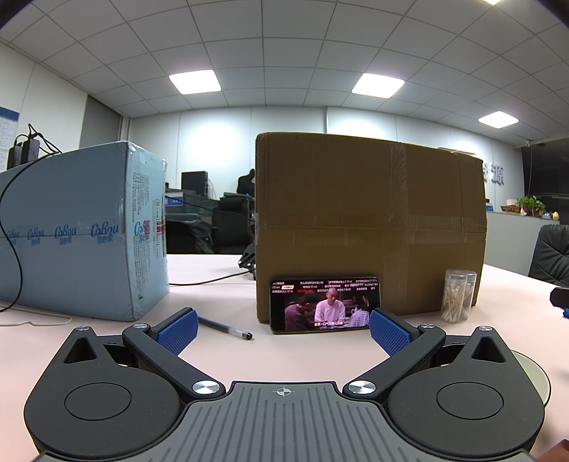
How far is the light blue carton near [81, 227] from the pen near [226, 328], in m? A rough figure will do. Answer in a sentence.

Measured in 3D, the distance from the light blue carton near [81, 227] to the pen near [226, 328] is 0.3 m.

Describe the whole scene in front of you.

A pale tabletop holds a large brown cardboard box, a blue box with writing on it, a phone-like screen showing a picture of people, a clear container and a thin dark pen-like stick. Behind the table is an office-like room with white walls, dark chairs and some green plants. The tiled ceiling has several bright light panels.

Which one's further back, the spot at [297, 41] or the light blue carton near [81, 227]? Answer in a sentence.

Depth comparison of the spot at [297, 41] and the light blue carton near [81, 227]: the farther is the spot at [297, 41].

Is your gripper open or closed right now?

It's open.

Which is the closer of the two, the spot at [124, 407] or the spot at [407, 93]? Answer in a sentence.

In this photo, of the spot at [124, 407] and the spot at [407, 93], the one closer to the camera is the spot at [124, 407].

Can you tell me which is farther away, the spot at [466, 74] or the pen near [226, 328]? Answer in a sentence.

Comparing the spot at [466, 74] with the pen near [226, 328], the object at greater depth is the spot at [466, 74].

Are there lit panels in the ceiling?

Yes, there are.

